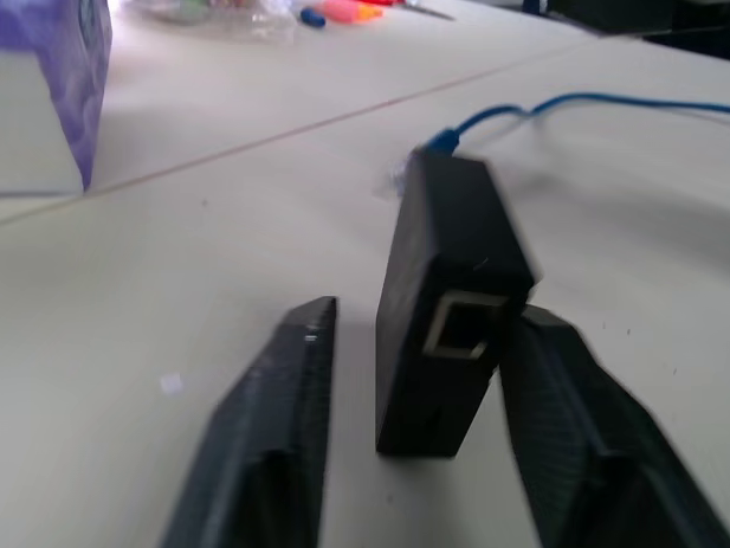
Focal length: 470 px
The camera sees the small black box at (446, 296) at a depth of 0.080 m.
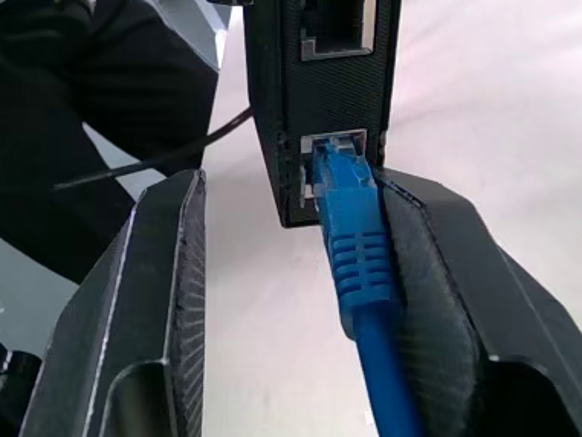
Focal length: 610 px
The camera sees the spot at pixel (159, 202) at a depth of 0.080 m.
